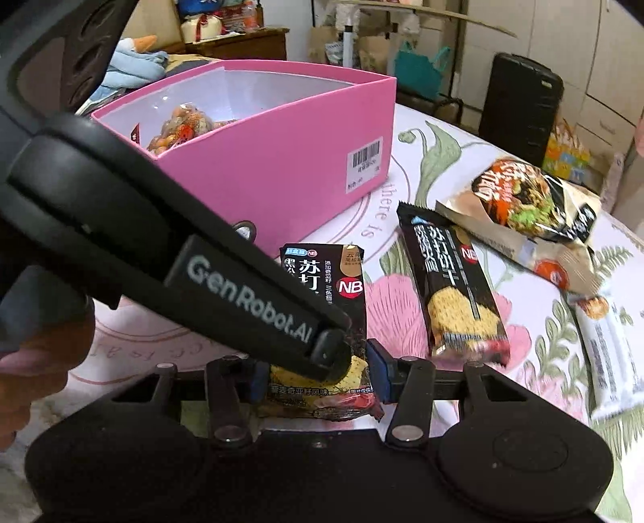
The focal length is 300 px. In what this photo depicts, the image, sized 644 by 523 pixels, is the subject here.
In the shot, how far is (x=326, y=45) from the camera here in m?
1.334

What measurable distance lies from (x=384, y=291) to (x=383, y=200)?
11.0cm

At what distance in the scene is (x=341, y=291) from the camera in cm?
17.9

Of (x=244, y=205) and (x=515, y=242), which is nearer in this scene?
(x=244, y=205)

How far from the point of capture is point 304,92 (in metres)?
0.288

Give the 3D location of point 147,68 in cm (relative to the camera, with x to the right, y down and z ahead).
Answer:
(-57.8, -72.5, 71.1)

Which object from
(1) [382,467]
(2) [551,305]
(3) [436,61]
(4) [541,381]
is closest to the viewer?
(1) [382,467]

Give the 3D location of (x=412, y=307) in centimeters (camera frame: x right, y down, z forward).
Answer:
(6.7, 1.9, 20.2)

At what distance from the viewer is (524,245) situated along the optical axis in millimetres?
201

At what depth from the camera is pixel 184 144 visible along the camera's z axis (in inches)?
4.70

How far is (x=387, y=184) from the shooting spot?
29.6 cm

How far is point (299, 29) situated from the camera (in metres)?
1.390

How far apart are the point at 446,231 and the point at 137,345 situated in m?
0.251

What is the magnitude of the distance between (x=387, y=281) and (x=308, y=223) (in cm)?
7.3

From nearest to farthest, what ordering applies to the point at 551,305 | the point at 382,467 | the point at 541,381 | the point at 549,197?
the point at 382,467 < the point at 541,381 < the point at 551,305 < the point at 549,197

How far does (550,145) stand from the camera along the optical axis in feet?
3.422

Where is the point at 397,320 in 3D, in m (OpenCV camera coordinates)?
(0.055, 0.027, 0.197)

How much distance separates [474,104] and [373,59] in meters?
0.597

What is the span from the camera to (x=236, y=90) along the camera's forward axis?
1.173 ft

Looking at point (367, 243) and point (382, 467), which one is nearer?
point (382, 467)

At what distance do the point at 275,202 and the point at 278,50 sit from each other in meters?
1.401

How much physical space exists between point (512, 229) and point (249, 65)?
357 millimetres

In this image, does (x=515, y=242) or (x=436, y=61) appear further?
(x=436, y=61)
